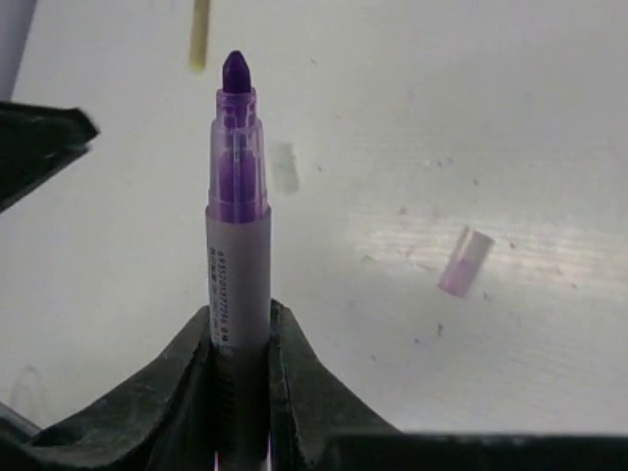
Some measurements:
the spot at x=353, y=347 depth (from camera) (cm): 40.1
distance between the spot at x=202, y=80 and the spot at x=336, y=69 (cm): 14.6
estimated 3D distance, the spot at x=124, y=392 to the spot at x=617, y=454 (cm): 7.3
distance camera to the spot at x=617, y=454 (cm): 3.4
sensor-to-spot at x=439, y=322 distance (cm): 37.2
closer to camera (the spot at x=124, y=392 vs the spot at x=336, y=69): spot at x=124, y=392
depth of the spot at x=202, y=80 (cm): 55.0
